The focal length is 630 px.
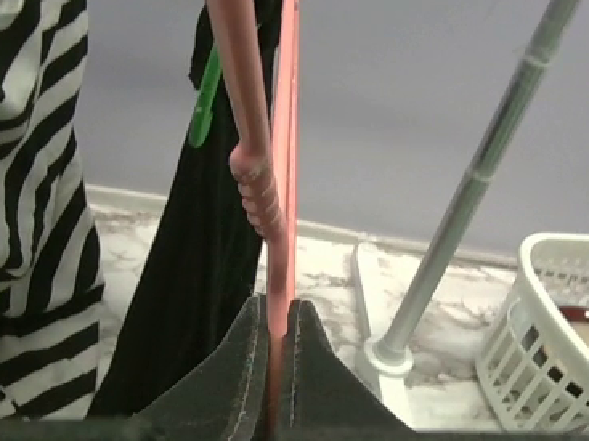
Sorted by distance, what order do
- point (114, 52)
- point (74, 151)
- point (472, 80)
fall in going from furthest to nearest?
point (472, 80)
point (114, 52)
point (74, 151)

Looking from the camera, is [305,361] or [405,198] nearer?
[305,361]

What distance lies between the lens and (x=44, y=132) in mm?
501

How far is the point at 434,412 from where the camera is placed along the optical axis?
0.643 meters

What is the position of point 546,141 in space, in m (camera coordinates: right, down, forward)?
(0.333, -0.103, 0.821)

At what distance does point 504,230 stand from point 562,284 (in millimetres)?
190

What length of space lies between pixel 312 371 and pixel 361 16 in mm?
647

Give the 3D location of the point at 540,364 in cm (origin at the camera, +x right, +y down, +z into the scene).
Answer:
(23.8, 14.0, 59.7)

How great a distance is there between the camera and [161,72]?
27.72 inches

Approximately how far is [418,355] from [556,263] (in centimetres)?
18.7

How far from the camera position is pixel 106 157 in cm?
76.0

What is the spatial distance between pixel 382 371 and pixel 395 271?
209 millimetres

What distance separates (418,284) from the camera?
23.30 inches

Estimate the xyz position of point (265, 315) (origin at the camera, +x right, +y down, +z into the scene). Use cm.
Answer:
(-0.6, 2.0, 12.9)

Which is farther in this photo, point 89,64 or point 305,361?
point 89,64

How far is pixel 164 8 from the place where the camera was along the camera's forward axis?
26.12 inches

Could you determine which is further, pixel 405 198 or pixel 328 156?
pixel 405 198

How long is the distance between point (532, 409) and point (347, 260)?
290mm

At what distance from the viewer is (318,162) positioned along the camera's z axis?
801 mm

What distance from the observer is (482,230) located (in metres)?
0.903

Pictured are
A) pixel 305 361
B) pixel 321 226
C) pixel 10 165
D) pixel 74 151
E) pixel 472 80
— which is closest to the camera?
pixel 305 361

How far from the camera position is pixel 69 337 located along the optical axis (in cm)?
56.1

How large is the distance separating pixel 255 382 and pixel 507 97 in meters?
0.442
